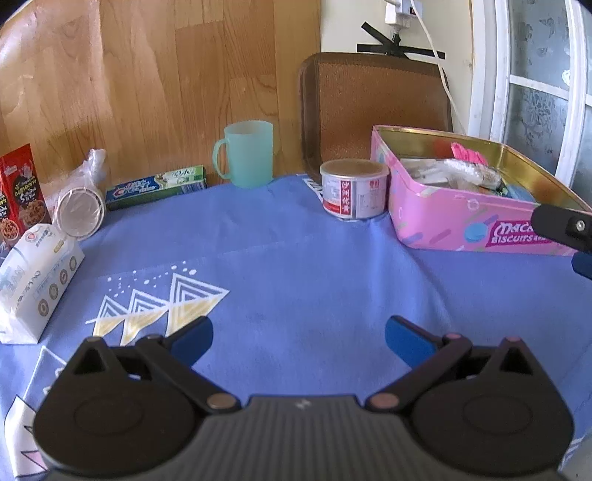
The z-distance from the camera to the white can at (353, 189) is 0.30 metres.
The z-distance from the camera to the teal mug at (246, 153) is 0.41 metres.
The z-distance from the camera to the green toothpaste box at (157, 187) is 0.42 metres.
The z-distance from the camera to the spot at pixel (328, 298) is 0.22 metres.
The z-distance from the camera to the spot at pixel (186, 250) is 0.28 metres.
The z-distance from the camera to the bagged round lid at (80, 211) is 0.32 metres.
